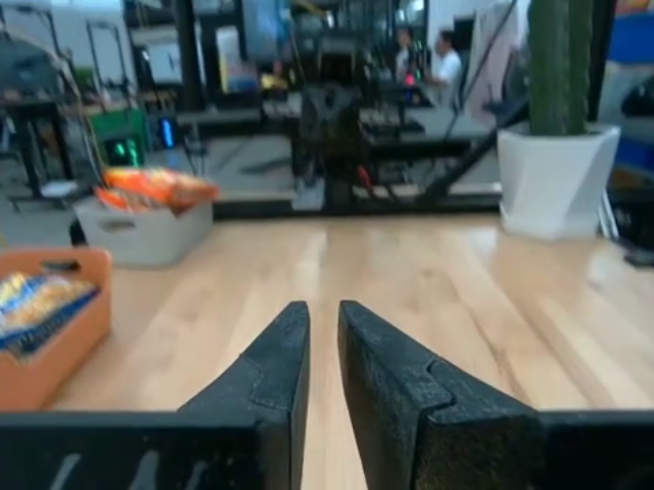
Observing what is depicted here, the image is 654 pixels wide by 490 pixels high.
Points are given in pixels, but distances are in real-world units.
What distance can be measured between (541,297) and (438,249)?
156 mm

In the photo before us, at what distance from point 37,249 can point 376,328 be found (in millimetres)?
472

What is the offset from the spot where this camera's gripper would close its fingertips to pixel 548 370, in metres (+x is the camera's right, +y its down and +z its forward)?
(0.177, 0.081, 0.259)

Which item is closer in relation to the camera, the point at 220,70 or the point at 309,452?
the point at 309,452

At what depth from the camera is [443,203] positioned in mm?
748

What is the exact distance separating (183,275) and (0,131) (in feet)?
18.59

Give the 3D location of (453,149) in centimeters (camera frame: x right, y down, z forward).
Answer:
(30.1, -23.2, 109.7)

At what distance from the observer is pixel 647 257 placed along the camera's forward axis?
0.55m

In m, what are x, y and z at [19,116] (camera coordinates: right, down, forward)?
(-2.866, -1.203, 3.851)

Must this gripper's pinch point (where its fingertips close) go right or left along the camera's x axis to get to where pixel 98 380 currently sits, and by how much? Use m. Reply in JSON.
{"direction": "left", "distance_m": 0.198}

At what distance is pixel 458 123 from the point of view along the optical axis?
1183mm

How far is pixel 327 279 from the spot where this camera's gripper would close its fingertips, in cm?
42.6

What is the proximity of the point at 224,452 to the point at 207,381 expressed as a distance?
1.156ft

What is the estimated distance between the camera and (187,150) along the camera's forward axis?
1.18 meters

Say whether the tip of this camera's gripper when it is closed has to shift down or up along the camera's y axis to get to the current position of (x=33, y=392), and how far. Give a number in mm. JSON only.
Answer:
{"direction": "down", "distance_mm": 90}

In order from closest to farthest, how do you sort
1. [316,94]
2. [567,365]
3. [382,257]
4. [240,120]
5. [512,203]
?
[567,365], [316,94], [382,257], [512,203], [240,120]

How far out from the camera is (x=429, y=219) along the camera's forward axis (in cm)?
72.4

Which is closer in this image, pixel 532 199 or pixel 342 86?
pixel 342 86

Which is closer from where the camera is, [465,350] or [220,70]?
[465,350]

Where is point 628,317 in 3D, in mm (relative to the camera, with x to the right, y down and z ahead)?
(284, 69, 439)

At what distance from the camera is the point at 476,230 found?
0.67 meters

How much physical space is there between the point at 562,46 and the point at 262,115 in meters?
0.38

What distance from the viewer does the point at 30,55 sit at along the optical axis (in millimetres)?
3902

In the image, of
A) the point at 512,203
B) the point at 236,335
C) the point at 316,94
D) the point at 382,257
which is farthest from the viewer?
the point at 512,203

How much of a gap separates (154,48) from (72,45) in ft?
2.83

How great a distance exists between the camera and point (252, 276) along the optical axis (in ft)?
1.80

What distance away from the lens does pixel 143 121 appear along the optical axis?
5.00m
